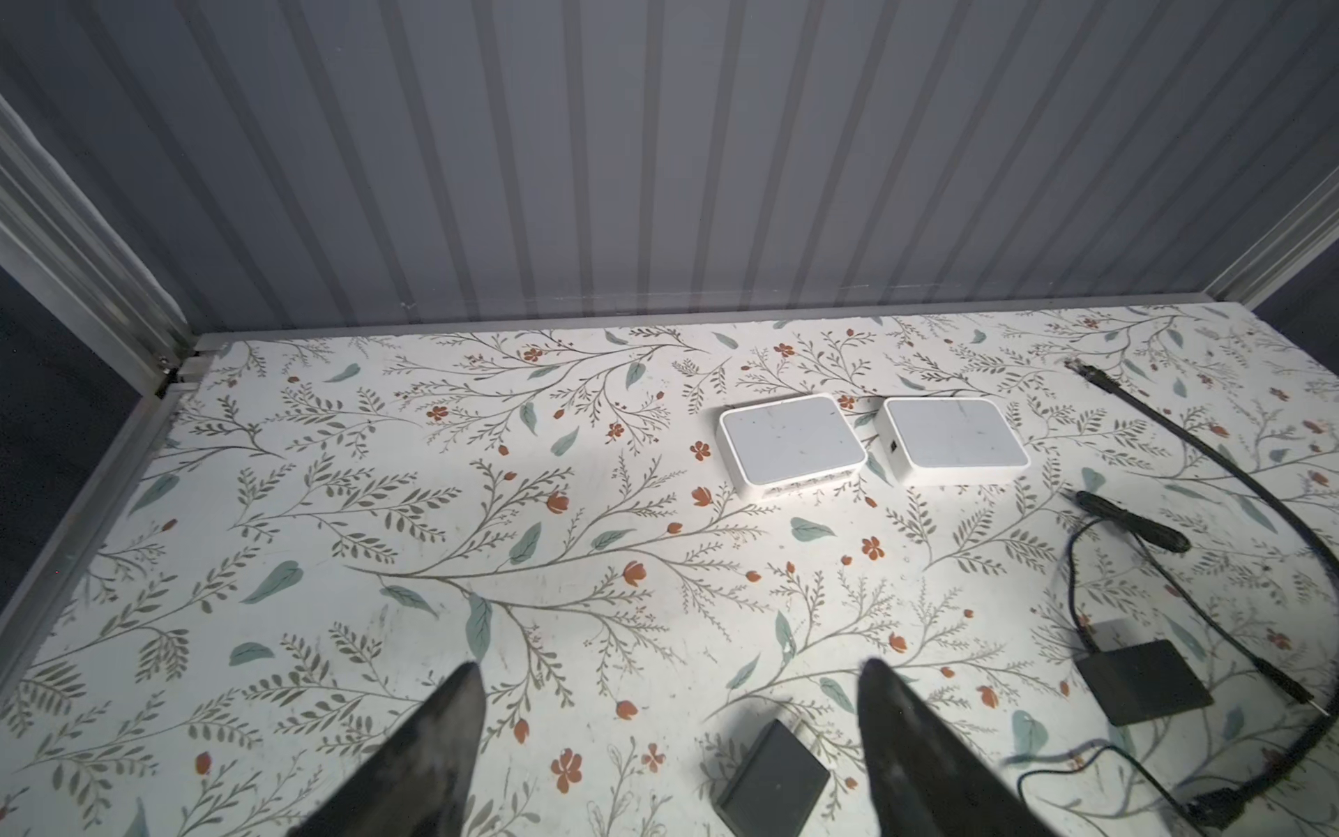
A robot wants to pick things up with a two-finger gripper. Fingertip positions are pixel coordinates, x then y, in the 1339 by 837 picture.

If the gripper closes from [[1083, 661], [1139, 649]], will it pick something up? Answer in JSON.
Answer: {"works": false, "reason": "too_narrow"}

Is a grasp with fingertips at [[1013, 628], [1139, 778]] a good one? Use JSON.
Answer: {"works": false, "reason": "misses"}

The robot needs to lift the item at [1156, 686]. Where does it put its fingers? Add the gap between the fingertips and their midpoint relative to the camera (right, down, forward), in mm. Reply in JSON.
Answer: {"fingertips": [[1059, 598], [1145, 741]], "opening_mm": 79, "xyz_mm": [272, 146, 297]}

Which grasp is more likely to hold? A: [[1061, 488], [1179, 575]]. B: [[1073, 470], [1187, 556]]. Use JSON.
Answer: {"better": "A", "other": "misses"}

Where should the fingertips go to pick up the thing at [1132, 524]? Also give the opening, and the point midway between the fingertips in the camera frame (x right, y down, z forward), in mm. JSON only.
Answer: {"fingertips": [[1060, 483], [1181, 579]], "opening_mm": 89, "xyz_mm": [341, 78, 358]}

